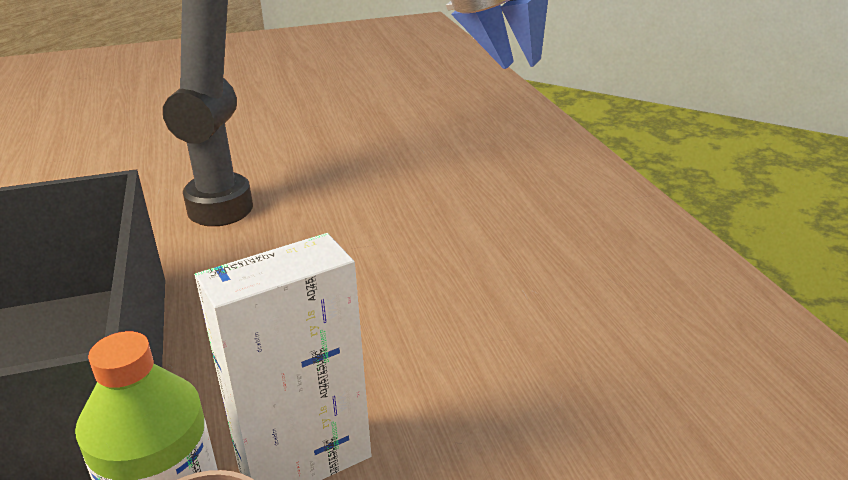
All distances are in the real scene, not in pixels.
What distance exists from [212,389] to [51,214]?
0.722 ft

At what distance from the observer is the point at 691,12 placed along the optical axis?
3.04 meters

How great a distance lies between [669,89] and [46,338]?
3.05 m

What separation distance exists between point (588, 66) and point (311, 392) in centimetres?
316.4

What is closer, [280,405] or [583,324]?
[280,405]

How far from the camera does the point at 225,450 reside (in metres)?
0.53

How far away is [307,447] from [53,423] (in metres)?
0.16

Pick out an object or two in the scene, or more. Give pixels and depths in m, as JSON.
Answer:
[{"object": "box", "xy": [290, 359], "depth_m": 0.445}]

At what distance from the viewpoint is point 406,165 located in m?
0.92

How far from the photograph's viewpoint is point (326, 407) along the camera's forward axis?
48.0cm

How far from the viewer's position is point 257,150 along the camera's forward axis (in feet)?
3.17

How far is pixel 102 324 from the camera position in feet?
2.16

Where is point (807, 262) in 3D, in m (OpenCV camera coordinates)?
(1.147, 0.067, 2.213)

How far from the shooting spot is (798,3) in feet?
9.27

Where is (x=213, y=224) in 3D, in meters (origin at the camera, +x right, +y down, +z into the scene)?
(-0.227, -0.017, 0.797)

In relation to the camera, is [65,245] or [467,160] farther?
[467,160]

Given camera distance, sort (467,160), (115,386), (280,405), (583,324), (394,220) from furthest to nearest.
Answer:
(467,160), (394,220), (583,324), (280,405), (115,386)

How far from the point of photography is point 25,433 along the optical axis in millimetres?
453
